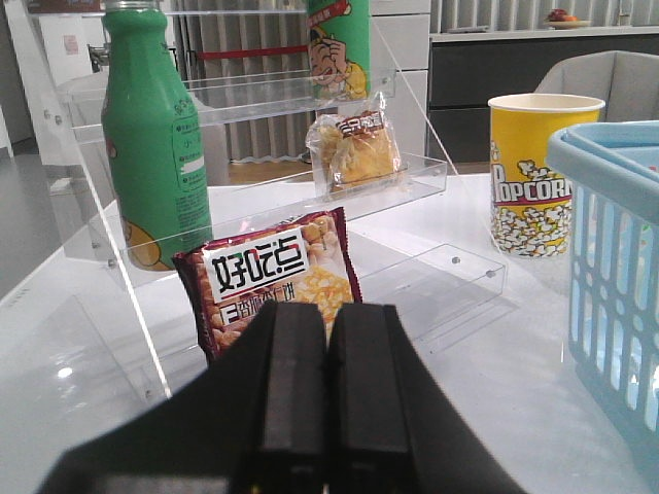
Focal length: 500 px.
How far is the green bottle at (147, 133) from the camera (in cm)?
33.5
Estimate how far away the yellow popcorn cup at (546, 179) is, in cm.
60.9
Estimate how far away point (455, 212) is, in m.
0.764
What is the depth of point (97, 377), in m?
0.430
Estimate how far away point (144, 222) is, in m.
0.364
